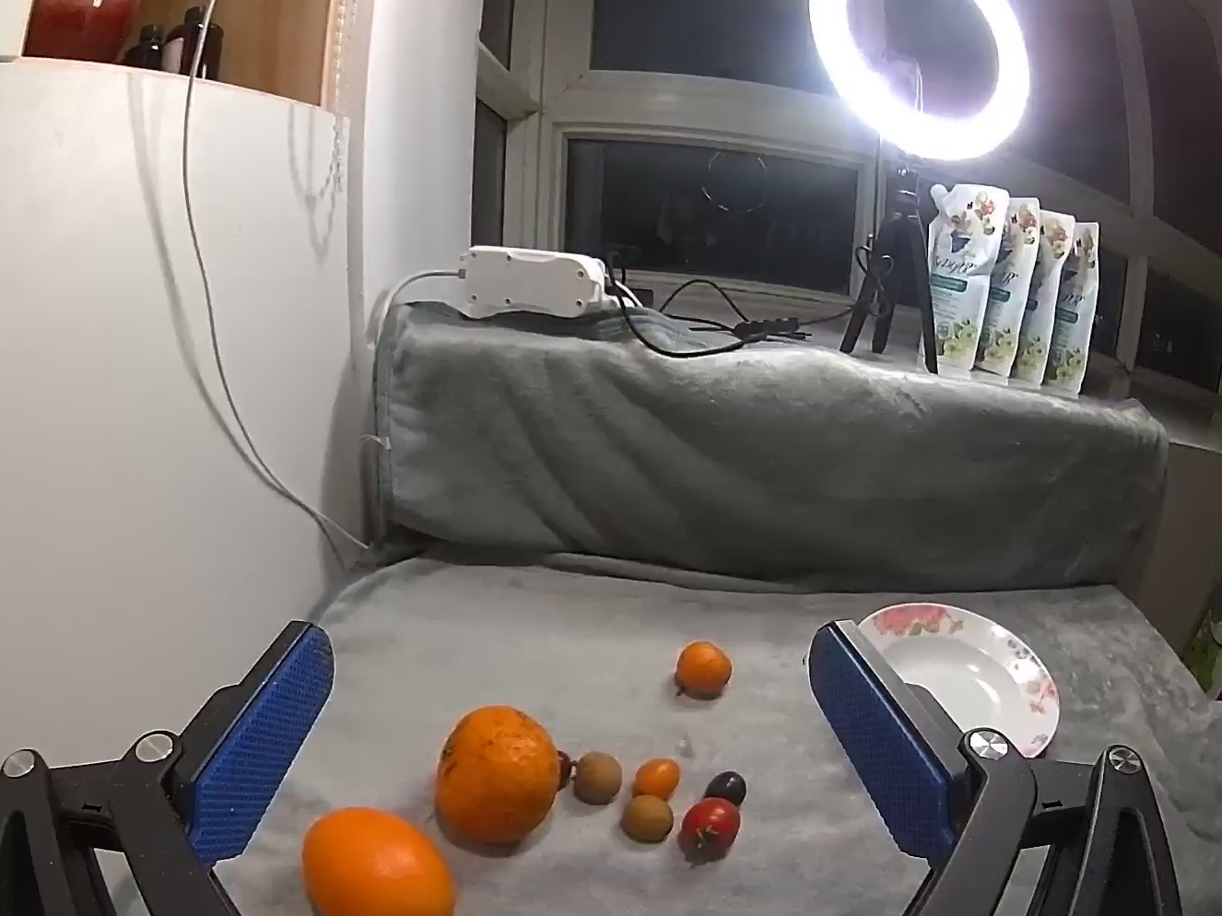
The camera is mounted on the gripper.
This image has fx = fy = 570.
Operator: For my lab report, what is the width of the white power strip @ x=503, y=278?
Robot: 5.3 centimeters
Operator: the depth at the white power strip @ x=503, y=278?
Robot: 46.9 centimeters
Operator: Given the red tomato @ x=709, y=831 and the grey blanket @ x=529, y=432, return the one closer to the camera.
Robot: the red tomato
